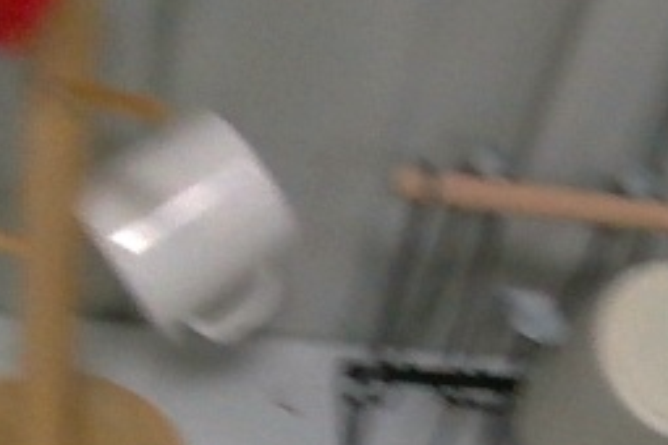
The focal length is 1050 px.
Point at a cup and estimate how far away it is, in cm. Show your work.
Pixel: (184, 213)
Endpoints: (125, 284), (275, 184)
Size in the image = √((275 - 125)² + (284 - 184)²) = 180 px
Real size ≈ 6.7 cm
Depth = focal length × real size / size in the image = 1050 × 6.7 / 180 = 39.1 cm
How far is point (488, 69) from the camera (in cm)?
46.8
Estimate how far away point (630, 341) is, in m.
0.401
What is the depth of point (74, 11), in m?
0.318
